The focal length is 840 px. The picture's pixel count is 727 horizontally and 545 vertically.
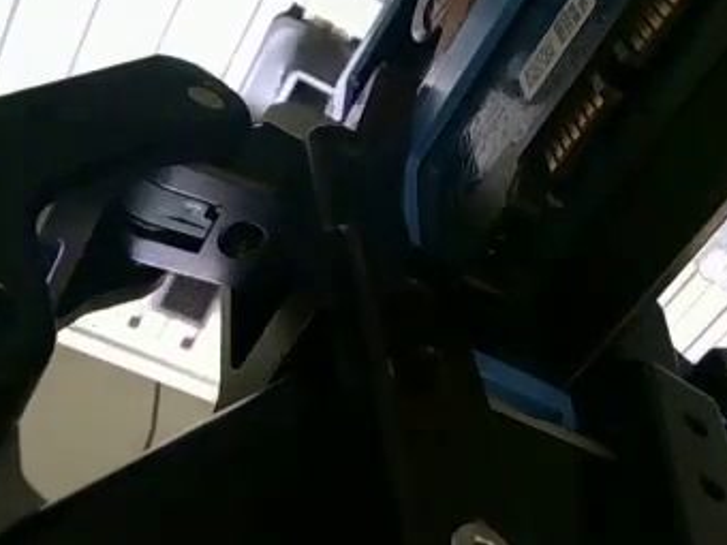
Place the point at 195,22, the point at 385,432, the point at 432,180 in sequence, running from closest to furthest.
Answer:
the point at 385,432 < the point at 432,180 < the point at 195,22

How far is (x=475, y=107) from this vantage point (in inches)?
4.44

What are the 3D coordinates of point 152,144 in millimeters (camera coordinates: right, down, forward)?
(-23, -14, 92)

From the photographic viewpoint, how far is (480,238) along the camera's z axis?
3.95 inches

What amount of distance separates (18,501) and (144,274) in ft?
0.13

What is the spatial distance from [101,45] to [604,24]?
1.486 feet

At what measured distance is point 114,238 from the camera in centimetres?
10.0

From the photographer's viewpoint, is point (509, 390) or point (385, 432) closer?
point (385, 432)

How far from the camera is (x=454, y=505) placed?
0.07 m

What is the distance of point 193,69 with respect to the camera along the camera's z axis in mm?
108

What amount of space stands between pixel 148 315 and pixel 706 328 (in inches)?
15.67

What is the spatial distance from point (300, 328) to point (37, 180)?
0.03 m

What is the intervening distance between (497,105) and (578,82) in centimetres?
1.8

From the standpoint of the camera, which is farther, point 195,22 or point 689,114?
point 195,22

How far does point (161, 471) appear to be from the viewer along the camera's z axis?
0.07 meters

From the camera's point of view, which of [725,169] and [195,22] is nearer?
[725,169]

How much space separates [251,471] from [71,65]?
47.8 centimetres

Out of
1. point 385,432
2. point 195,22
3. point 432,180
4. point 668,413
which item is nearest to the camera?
point 385,432

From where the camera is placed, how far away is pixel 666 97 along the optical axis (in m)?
0.09

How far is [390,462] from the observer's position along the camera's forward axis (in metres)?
0.07

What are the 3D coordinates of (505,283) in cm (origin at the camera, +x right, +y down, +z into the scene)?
(1.7, 0.1, 10.1)

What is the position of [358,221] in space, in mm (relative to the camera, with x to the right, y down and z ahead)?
(0, -6, 99)

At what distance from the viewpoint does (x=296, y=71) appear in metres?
0.45
